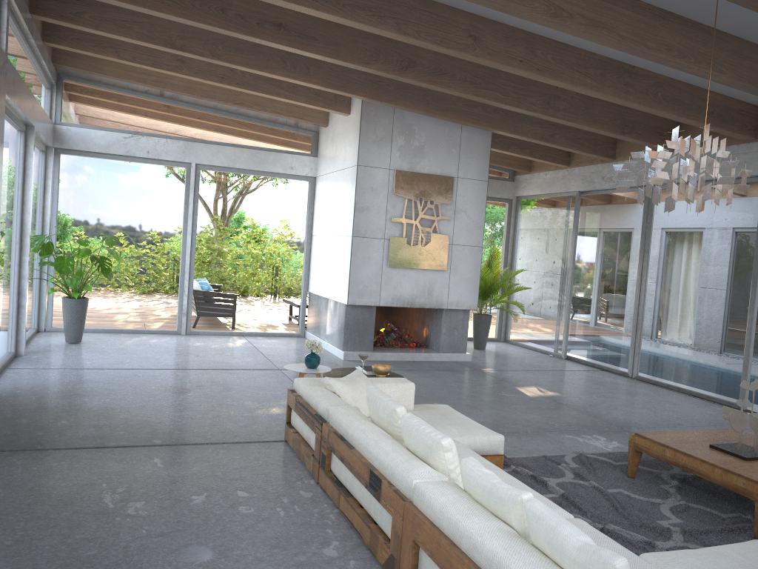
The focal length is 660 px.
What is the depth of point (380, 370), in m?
6.013
